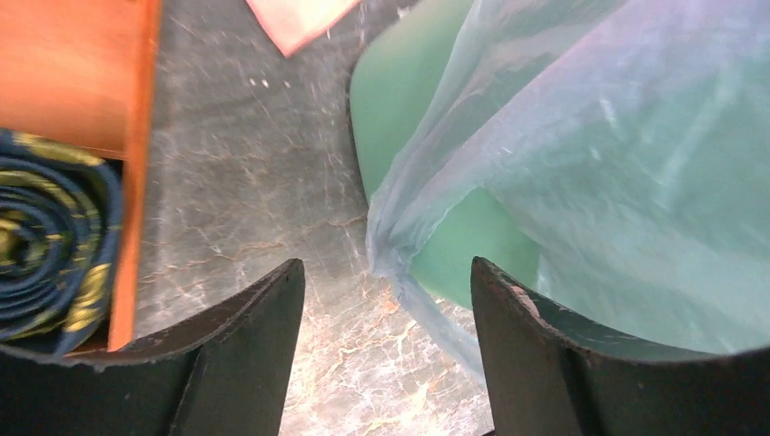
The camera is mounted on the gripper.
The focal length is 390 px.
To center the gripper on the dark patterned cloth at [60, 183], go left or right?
Hmm, left.
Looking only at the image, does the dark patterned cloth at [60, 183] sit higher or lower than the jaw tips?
The dark patterned cloth at [60, 183] is higher in the image.
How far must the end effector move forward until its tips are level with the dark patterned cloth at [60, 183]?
Something like 2.6 cm.
